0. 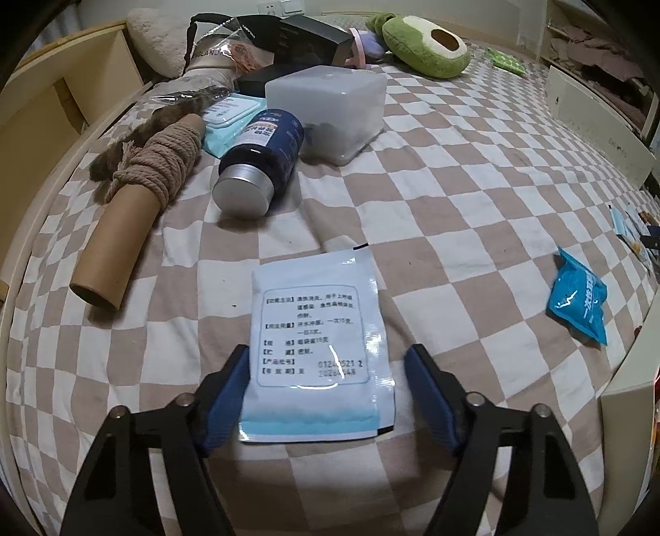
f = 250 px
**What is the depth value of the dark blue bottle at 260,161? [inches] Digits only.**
5.7

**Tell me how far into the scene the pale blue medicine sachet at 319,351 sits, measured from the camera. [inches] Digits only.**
4.1

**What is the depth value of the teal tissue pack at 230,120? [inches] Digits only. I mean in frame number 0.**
8.3

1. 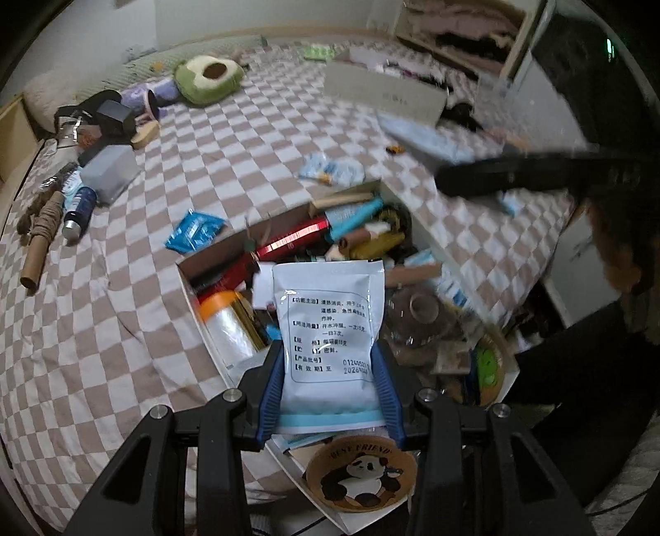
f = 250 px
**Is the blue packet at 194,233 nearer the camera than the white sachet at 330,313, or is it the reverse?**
white sachet

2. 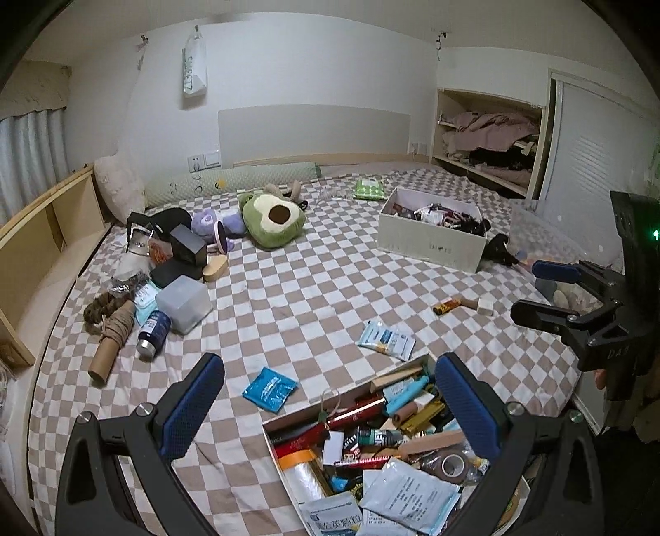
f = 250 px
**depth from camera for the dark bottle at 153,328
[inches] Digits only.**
15.6

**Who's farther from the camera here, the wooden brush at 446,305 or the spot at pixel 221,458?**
wooden brush at 446,305

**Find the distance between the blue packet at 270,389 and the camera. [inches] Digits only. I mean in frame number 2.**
14.1

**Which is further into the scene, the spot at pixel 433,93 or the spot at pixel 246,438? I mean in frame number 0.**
spot at pixel 433,93

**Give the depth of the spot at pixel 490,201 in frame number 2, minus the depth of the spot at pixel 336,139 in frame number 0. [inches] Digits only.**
35.5

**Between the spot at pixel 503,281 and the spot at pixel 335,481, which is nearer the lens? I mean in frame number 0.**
spot at pixel 335,481

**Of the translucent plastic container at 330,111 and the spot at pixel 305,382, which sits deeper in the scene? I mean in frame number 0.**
translucent plastic container at 330,111

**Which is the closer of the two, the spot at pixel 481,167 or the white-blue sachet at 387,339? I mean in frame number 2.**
white-blue sachet at 387,339

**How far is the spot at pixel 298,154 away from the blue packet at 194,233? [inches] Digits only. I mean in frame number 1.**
8.9

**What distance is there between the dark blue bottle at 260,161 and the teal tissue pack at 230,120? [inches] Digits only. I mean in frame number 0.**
4.9

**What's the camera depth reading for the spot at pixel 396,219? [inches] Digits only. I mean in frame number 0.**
6.5

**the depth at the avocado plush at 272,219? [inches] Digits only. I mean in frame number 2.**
26.9

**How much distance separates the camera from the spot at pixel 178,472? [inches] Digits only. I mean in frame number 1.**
1.9

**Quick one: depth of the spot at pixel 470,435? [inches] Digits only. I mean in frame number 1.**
2.4

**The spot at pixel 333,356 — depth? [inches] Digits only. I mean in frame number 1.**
4.5

